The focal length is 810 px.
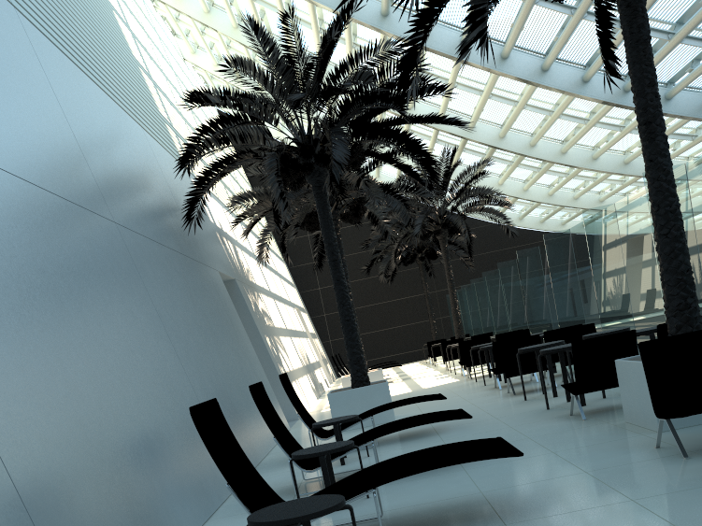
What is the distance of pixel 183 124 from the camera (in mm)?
21864

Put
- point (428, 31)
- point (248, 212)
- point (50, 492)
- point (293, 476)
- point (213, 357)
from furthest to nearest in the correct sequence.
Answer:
point (248, 212)
point (213, 357)
point (428, 31)
point (293, 476)
point (50, 492)

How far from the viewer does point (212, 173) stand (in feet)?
44.5

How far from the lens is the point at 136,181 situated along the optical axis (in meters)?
11.9

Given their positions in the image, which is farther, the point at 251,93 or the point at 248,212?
the point at 248,212

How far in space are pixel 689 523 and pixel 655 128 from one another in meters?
4.62

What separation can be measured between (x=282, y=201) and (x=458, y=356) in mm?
14205

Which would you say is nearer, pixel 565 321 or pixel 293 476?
pixel 293 476

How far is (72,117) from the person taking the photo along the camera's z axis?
9880mm

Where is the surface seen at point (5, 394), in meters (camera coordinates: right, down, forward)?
(-2.02, 0.75, 4.68)

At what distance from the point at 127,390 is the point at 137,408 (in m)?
0.18

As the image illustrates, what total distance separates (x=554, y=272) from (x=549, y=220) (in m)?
22.7

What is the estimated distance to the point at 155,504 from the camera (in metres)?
6.17

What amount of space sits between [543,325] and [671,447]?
12.3 m

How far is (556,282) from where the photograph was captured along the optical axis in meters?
15.9

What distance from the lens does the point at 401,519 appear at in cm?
575

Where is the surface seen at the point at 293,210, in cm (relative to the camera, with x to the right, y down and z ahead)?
(-123, -106, 1790)

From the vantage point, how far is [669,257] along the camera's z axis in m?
7.86

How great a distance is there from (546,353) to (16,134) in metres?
6.62

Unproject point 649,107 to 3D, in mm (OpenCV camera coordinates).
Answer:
(2742, -1381, 8027)

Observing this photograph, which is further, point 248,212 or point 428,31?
point 248,212

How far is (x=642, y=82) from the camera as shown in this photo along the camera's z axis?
26.4ft

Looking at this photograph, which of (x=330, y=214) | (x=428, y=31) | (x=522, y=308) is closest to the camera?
(x=428, y=31)
